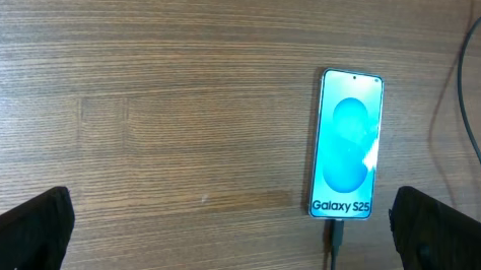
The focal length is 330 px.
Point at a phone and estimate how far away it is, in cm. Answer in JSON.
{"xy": [346, 154], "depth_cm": 32.8}
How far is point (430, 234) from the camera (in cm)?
7.7
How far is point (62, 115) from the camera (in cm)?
26.8
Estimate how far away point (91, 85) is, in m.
0.275
